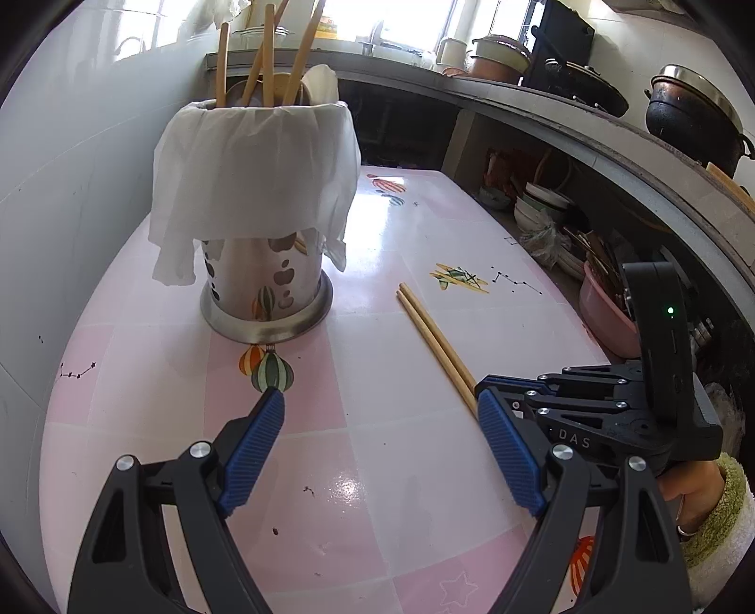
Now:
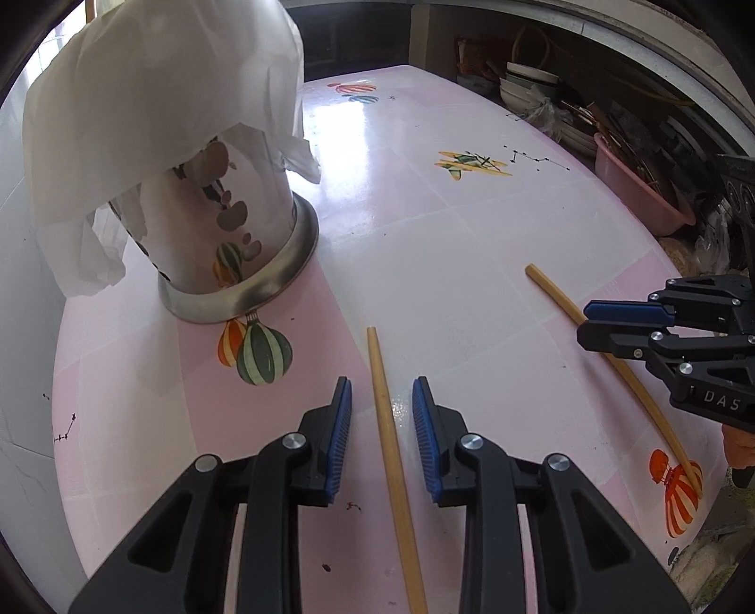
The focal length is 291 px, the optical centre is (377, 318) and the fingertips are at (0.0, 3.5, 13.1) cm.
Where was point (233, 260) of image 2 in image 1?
[268, 303]
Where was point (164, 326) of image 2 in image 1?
[200, 330]
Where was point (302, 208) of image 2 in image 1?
[324, 283]
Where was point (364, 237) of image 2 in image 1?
[362, 318]
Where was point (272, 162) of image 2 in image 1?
[317, 247]
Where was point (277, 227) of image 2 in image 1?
[306, 292]
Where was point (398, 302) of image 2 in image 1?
[373, 369]
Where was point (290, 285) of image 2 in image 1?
[302, 335]
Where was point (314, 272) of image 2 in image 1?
[321, 332]
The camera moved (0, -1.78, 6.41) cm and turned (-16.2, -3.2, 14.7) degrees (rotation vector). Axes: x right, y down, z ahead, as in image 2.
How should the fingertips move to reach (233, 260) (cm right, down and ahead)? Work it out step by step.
Match in image 1: (268, 303)
Lens distortion: too large to triangulate
Depth by eye ≈ 13.0 cm
Right of the camera ≈ -7.2 cm
Down from the camera ≈ -2.9 cm
From the fingertips = (right, down, depth) - fingertips = (-7.2, -2.9, 13.0) - (0.0, 3.5, 13.1) = (-7.2, -6.4, -0.1) cm
Between the fingers? no
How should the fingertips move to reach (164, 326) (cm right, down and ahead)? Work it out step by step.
Match in image 1: (200, 330)
Lens distortion: too large to triangulate
Depth by eye ≈ 14.4 cm
Right of the camera ≈ -13.1 cm
Down from the camera ≈ 0.5 cm
From the fingertips = (right, down, depth) - fingertips = (-13.1, 0.5, 14.4) - (0.0, 3.5, 13.1) = (-13.1, -3.0, 1.3) cm
Between the fingers? no
